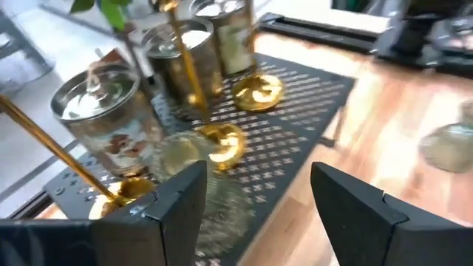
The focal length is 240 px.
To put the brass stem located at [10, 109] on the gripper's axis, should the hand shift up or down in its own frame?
For pointing at the brass stem located at [10, 109], the required vertical shift in the gripper frame is up.
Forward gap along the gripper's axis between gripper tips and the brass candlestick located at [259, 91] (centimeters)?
The along-axis distance from the fingertips to the brass candlestick located at [259, 91] works out to 20.1 cm.
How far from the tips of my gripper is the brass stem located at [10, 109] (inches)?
Distance from the claw tips to the brass stem located at [10, 109] is estimated at 5.7 in.
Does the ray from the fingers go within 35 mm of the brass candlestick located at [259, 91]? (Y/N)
Y.
